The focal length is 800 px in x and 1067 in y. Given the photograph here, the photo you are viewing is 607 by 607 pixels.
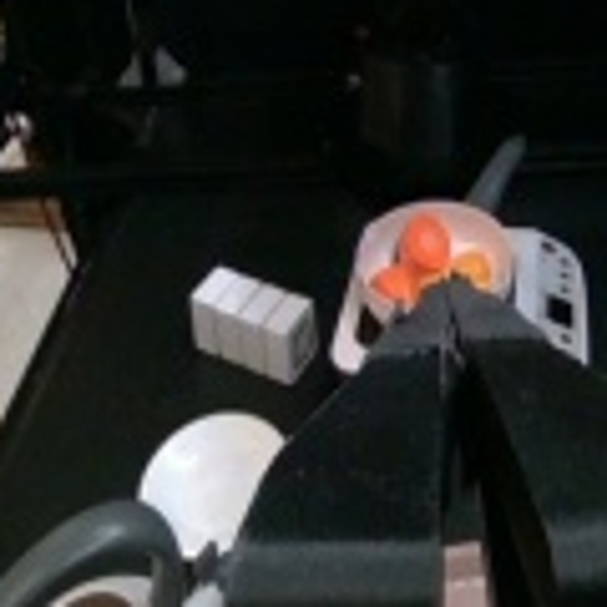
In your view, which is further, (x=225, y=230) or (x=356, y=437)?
(x=225, y=230)

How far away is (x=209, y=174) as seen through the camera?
0.805m

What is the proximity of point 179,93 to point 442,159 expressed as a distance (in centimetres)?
30.1

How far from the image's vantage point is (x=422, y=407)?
0.323 ft

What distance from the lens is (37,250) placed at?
2.271 meters

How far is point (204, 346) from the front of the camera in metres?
0.633

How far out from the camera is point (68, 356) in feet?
2.197

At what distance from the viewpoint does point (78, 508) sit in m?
0.558

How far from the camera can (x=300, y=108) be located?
83.9 cm

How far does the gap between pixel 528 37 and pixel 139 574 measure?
631 mm

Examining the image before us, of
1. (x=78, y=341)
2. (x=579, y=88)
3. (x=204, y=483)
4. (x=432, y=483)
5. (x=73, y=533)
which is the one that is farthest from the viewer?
(x=579, y=88)

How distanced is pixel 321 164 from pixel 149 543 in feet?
1.523

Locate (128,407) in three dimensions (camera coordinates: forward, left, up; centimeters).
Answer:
(62.1, 12.8, -5.7)

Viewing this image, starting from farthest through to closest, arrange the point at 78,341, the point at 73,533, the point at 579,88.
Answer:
the point at 579,88 → the point at 78,341 → the point at 73,533

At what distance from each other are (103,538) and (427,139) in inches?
16.42

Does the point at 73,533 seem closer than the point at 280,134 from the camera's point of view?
Yes

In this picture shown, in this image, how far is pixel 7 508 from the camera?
56.8 centimetres

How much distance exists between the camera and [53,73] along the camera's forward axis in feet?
2.893

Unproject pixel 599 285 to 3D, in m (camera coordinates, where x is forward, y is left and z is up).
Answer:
(0.648, -0.250, 0.011)

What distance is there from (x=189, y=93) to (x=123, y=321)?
0.780ft

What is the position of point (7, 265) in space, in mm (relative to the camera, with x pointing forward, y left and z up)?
(2233, 777, 81)

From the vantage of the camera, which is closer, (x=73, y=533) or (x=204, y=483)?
(x=73, y=533)
